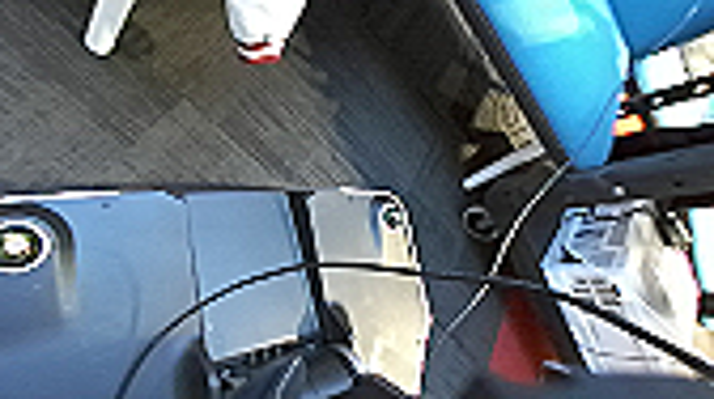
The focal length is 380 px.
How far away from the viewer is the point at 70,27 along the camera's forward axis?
682 mm

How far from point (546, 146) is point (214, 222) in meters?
0.905

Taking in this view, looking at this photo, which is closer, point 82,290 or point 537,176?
point 82,290

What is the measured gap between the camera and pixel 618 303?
1062mm

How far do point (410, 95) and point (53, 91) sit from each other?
3.072ft

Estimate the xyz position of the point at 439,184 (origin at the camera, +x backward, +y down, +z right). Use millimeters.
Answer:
(-1270, -84, 293)

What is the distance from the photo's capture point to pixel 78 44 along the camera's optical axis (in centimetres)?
68.5

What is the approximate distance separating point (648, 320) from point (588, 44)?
786 mm

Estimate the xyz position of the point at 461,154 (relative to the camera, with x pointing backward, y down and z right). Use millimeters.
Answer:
(-1371, -197, 393)

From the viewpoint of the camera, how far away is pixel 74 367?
1.351 feet

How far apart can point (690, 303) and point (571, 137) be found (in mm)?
884

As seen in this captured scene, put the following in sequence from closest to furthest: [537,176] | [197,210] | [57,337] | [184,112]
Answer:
[57,337]
[197,210]
[184,112]
[537,176]

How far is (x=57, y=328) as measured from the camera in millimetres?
409

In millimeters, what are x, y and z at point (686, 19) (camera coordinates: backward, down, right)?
(-954, -481, 842)

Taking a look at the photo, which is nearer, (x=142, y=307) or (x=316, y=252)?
(x=142, y=307)

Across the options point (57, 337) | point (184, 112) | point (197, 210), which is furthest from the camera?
point (184, 112)

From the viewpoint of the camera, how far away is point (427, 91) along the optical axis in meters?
1.307

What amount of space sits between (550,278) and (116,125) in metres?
1.199

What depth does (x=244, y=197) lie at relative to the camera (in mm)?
611

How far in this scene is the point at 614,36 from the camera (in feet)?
3.238

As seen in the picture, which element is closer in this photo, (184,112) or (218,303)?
(218,303)

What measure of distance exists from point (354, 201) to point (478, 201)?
0.824 meters

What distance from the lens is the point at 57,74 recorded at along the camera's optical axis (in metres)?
0.660
